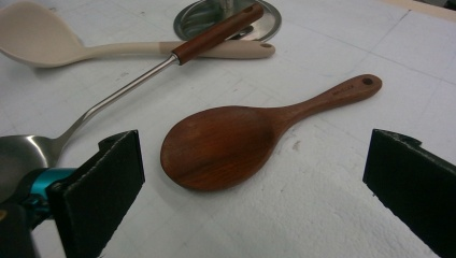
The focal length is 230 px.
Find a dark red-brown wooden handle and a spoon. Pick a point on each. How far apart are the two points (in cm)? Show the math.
Dark red-brown wooden handle: at (213, 37), depth ≈ 24.4 cm
Spoon: at (218, 144), depth ≈ 18.6 cm
Gap in the image plane ≈ 10.9 cm
Depth gap = 24.4 − 18.6 = 5.8 cm
Total distance = √(gap in the image plane² + depth gap²) = √(10.9² + 5.8²) = 12.3 cm
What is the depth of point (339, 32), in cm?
29.3
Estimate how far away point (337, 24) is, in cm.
30.6
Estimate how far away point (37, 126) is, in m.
0.22
